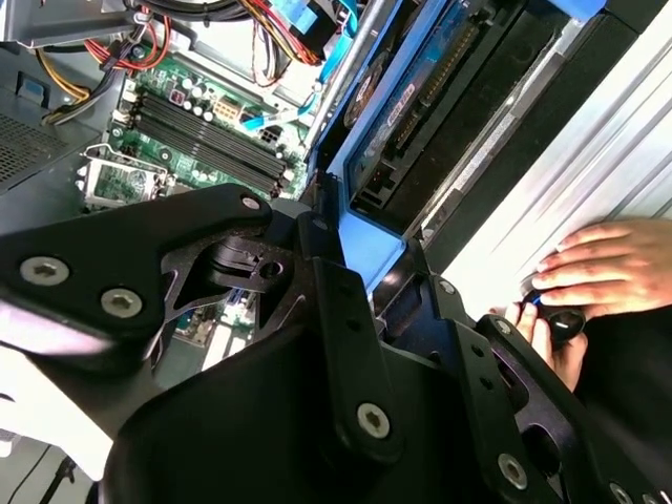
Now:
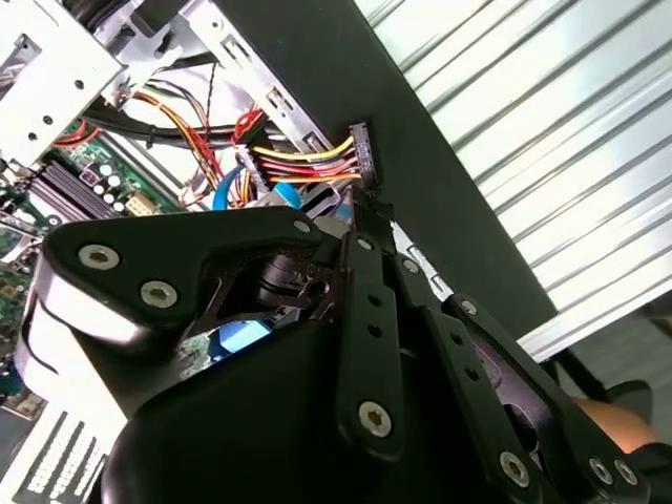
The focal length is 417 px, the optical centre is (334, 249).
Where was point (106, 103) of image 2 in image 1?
out of view
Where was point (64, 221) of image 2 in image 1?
[172, 151]
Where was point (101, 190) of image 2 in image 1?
[189, 105]
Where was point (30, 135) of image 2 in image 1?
out of view
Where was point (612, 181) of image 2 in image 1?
out of view
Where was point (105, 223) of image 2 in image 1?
on the gripper
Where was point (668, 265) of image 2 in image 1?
out of view
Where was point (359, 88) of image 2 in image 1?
out of view
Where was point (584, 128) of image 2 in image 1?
out of view
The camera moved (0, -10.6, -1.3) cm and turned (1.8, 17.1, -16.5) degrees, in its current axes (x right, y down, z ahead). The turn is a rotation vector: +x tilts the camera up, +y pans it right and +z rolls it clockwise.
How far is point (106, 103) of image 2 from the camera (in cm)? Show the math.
In image 1: out of view, so can't triangulate
Estimated depth: about 24.9 cm
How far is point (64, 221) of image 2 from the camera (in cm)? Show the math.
In image 1: (172, 151)
Lens distortion: small
Corrected for the turn = (172, 151) rotated by (-1.8, -17.1, 16.5) degrees = (51, 81)
Shift in y = 81 - 221 = -140 px
Pixels from centre = 81 - 249 = -168 px
Depth = (focal length * move down - pixels from centre * move ahead) / shift = (417 * (-10.6) - (-168) * (-1.3)) / (-140) = (-4420.2 - 218.4) / (-140) = -4638.6 / (-140) = 33.1 cm
